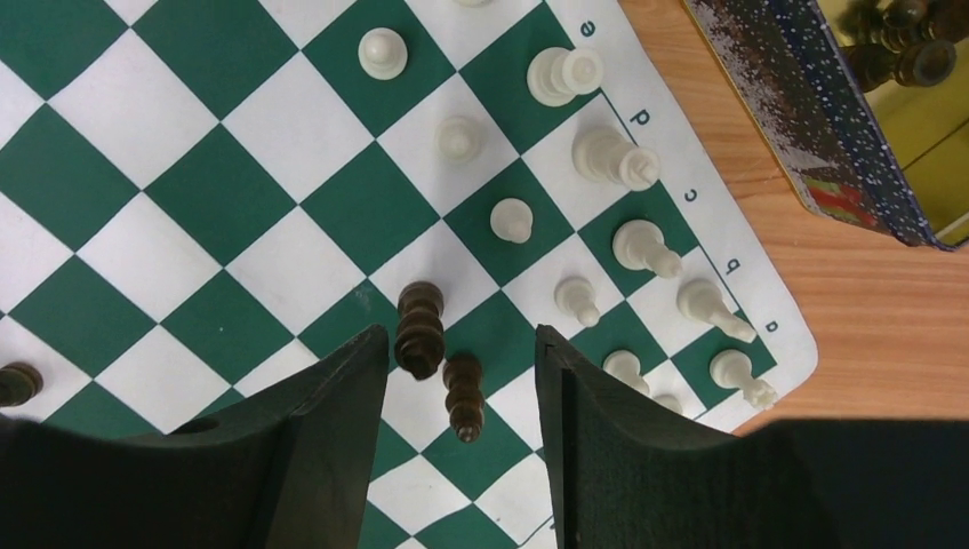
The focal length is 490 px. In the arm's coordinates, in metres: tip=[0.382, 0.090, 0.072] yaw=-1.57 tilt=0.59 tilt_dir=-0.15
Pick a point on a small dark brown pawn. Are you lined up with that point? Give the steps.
Small dark brown pawn: pixel (462, 368)
Spot straight below the gripper: (452, 286)
Error right in the image ≈ 0.003 m
Error up in the image ≈ -0.032 m
Image right, in the arm's axes = (cos(yaw), sin(yaw)) = (cos(-1.57), sin(-1.57)) = (0.001, -1.000)
Image up, in the arm's axes = (-sin(yaw), cos(yaw)) = (1.000, 0.001)
Move = error right × image right + error up × image up = 0.003 × (0.001, -1.000) + (-0.032) × (1.000, 0.001) = (-0.032, -0.003) m
New position = tip + move = (0.382, 0.090) + (-0.032, -0.003) = (0.350, 0.087) m
Length of the move = √((-0.032)² + (-0.003)²) = 0.032 m
Lined up (within 0.02 m)? 0.032 ≥ 0.02, so no
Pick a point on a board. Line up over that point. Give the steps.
Board: pixel (233, 199)
Spot straight below the gripper: (452, 286)
Error right in the image ≈ -0.079 m
Error up in the image ≈ 0.036 m
Image right, in the arm's axes = (cos(yaw), sin(yaw)) = (cos(-1.57), sin(-1.57)) = (0.001, -1.000)
Image up, in the arm's axes = (-sin(yaw), cos(yaw)) = (1.000, 0.001)
Move = error right × image right + error up × image up = -0.079 × (0.001, -1.000) + 0.036 × (1.000, 0.001) = (0.036, 0.079) m
New position = tip + move = (0.382, 0.090) + (0.036, 0.079) = (0.418, 0.169) m
Length of the move = √(0.036² + 0.079²) = 0.087 m
Lined up before moving (within 0.02 m)? 0.087 ≥ 0.02, so no
